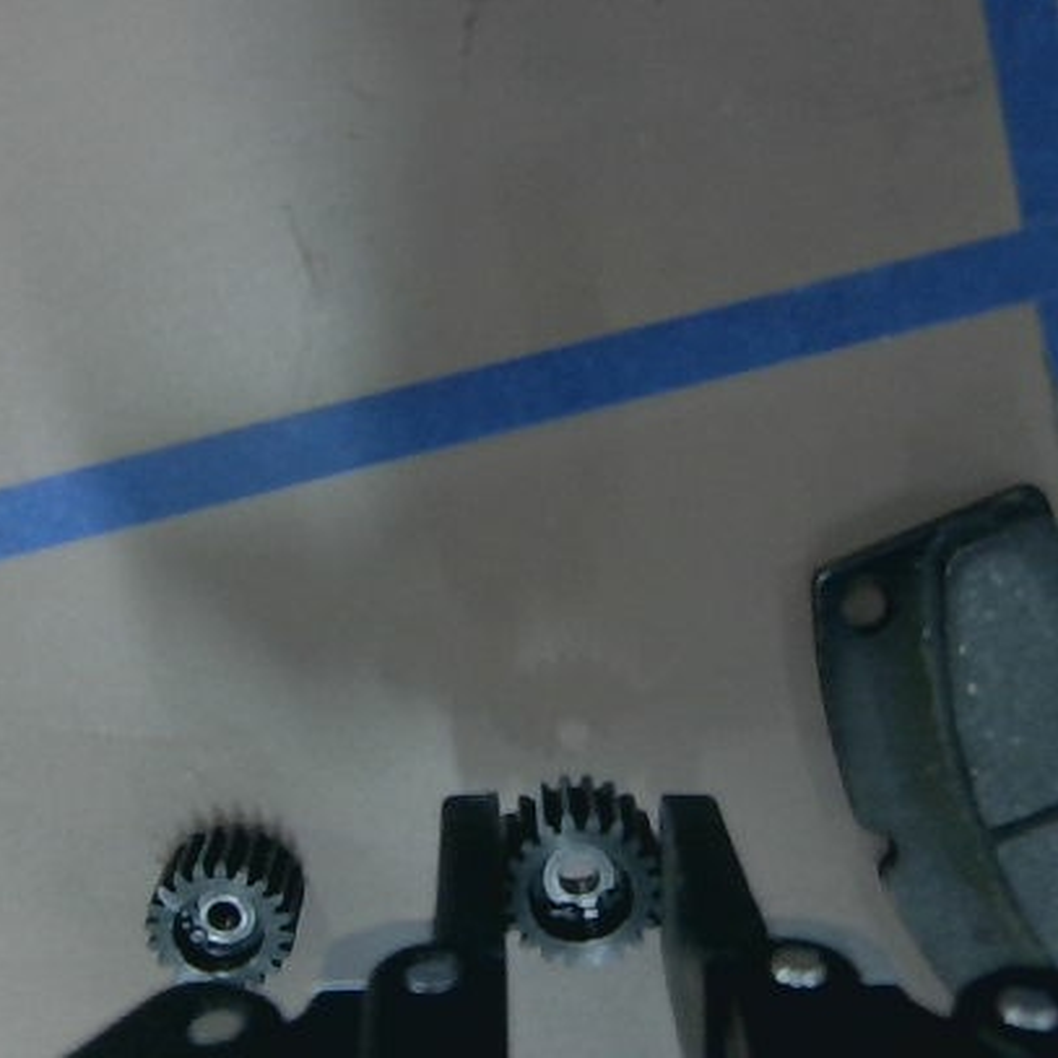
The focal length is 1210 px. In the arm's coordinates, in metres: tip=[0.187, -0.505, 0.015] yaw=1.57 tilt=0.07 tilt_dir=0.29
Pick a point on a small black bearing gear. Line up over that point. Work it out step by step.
Small black bearing gear: pixel (567, 874)
Where the gripper would land: (578, 871)
Offset right in the image ≈ -0.002 m
Offset up in the image ≈ 0.004 m
Image right, in the arm's axes = (cos(yaw), sin(yaw)) = (cos(1.57), sin(1.57)) = (0.001, 1.000)
Image up, in the arm's axes = (-sin(yaw), cos(yaw)) = (-1.000, 0.001)
Move = offset right · image right + offset up · image up = -0.002 · (0.001, 1.000) + 0.004 · (-1.000, 0.001) = (-0.004, -0.002) m
Target = tip + move = (0.187, -0.505) + (-0.004, -0.002) = (0.183, -0.507) m
Distance to move = √((-0.004)² + (-0.002)²) = 0.004 m
Lined up to begin with (within 0.02 m)? 0.004 < 0.02, so yes
